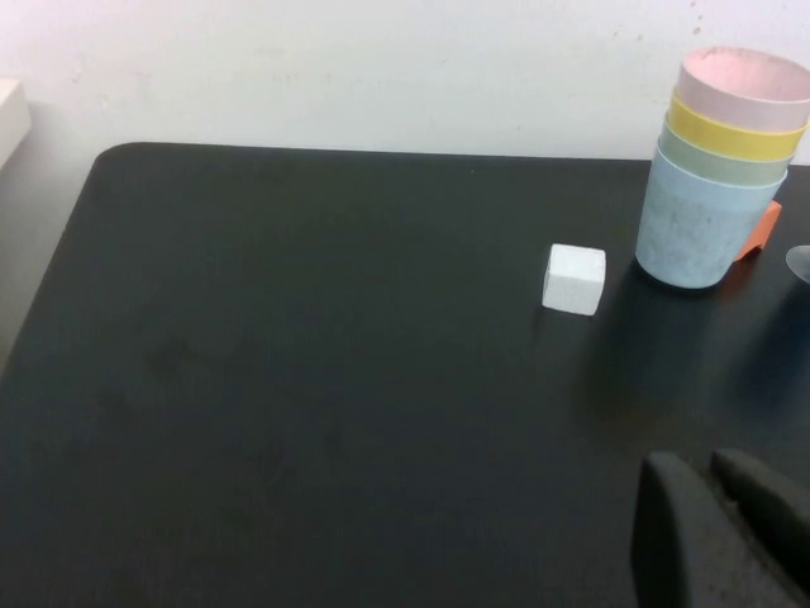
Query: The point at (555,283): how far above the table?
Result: 0.018m.
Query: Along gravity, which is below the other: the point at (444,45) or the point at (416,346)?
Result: The point at (416,346).
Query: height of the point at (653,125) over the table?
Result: 0.029m.
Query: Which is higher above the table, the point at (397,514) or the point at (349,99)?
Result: The point at (349,99).
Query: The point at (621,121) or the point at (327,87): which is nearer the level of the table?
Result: The point at (621,121).
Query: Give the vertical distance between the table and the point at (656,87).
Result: 0.063m.
